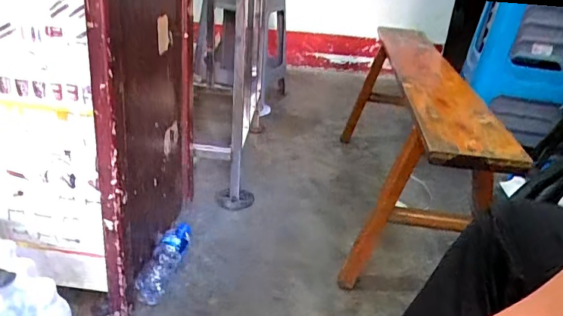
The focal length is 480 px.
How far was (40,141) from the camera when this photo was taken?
2.583 ft

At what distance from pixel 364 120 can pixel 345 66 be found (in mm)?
796

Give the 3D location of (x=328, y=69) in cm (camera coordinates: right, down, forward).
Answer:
(24.7, -47.1, 252.2)

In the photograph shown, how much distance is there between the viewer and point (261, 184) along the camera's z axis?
1.317 metres

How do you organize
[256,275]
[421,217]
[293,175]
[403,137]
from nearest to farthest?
[421,217]
[256,275]
[293,175]
[403,137]

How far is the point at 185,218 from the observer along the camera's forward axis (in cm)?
119.9

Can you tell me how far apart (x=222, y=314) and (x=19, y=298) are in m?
0.397

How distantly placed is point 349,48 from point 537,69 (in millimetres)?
1070

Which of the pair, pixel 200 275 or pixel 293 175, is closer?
pixel 200 275

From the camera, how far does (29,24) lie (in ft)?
2.311

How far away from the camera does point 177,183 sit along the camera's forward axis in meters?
1.157

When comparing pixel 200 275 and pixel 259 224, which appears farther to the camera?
pixel 259 224

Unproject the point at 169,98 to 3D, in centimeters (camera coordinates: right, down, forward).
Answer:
(-30.7, -16.2, 129.9)

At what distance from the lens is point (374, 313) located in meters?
0.956

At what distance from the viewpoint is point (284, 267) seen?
3.508 ft

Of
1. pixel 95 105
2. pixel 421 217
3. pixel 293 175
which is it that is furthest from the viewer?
pixel 293 175

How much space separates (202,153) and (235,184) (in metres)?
0.125

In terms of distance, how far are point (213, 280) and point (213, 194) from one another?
0.332m

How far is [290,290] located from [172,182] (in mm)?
375

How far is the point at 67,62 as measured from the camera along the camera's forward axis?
2.346 ft

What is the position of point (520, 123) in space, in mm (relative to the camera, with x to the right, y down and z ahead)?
(742, -107, 1480)

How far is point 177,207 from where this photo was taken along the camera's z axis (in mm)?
1161

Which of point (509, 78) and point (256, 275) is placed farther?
point (509, 78)
